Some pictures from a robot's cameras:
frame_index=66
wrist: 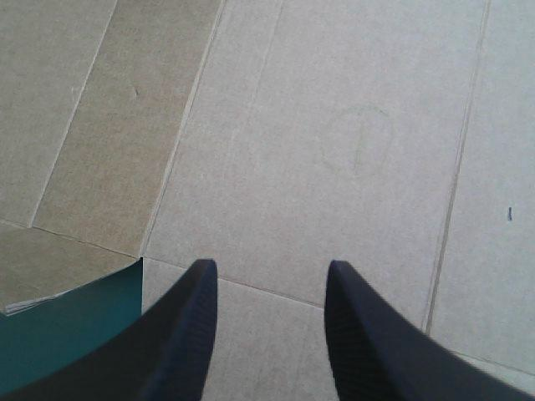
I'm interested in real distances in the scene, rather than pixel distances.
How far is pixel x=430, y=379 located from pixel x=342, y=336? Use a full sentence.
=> The Euclidean distance from pixel x=430, y=379 to pixel x=342, y=336 measures 36 mm.
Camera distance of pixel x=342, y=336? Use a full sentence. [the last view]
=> Pixel x=342, y=336 lies at roughly 100 mm from the camera.
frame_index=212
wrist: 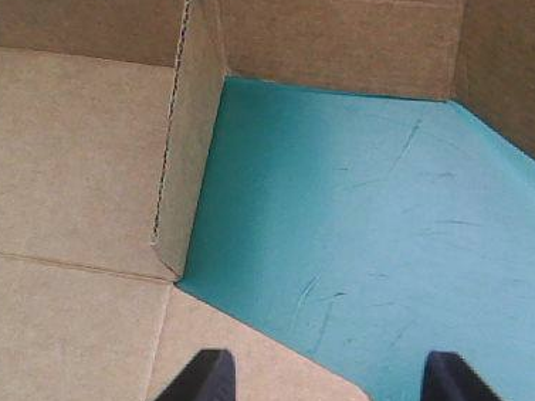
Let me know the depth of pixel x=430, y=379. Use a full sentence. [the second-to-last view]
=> Pixel x=430, y=379 is at a depth of 66 mm.
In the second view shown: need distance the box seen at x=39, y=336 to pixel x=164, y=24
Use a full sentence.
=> The distance separating the box seen at x=39, y=336 and pixel x=164, y=24 is roughly 145 mm.
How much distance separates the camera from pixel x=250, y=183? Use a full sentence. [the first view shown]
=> The range from the camera to pixel x=250, y=183 is 284 mm.
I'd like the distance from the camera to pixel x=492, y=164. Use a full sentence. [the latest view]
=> Along the camera's viewing axis, pixel x=492, y=164 is 298 mm out.
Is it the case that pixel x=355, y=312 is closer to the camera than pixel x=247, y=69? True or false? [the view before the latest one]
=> true
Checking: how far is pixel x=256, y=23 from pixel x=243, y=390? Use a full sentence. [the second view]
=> The actual distance between pixel x=256, y=23 and pixel x=243, y=390 is close to 154 mm.
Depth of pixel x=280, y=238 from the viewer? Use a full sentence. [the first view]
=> The camera is separated from pixel x=280, y=238 by 273 mm.
